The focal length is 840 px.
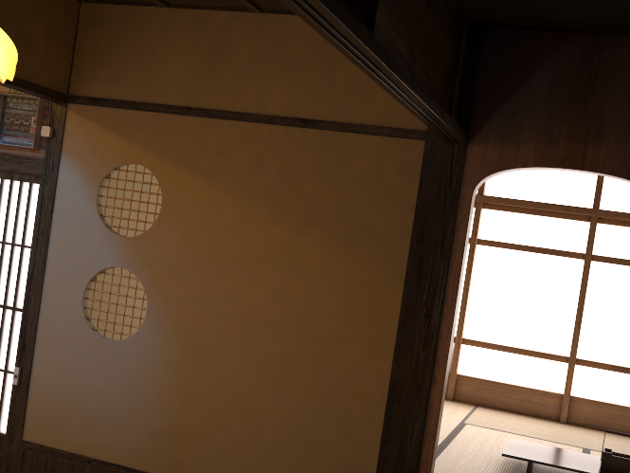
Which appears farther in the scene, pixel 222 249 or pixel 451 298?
pixel 222 249

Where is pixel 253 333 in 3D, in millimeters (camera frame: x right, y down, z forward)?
(-331, 520, 4509)

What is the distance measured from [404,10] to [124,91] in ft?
7.36

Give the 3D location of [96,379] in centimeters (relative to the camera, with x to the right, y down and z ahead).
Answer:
(-126, 82, 481)

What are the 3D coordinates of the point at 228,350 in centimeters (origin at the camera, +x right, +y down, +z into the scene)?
(-47, 62, 455)

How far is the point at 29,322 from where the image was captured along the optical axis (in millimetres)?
4963

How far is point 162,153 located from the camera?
473cm

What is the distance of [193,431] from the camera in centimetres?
460

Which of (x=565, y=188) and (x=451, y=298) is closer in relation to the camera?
(x=451, y=298)

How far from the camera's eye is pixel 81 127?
491 centimetres

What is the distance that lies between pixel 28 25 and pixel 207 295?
1738 mm

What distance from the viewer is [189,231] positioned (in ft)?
15.3

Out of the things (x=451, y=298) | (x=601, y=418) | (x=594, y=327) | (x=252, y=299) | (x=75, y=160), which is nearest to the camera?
(x=451, y=298)

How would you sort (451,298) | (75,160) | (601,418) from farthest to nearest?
(601,418)
(75,160)
(451,298)

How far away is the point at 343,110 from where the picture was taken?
4398mm

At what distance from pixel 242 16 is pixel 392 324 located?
6.09ft

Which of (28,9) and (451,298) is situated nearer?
(451,298)

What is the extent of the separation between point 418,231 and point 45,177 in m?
2.25

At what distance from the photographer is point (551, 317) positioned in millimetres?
12021

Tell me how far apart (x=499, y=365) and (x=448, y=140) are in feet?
28.2

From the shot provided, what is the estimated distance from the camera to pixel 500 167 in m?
4.12

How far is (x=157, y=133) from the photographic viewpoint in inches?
187

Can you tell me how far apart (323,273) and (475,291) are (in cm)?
828
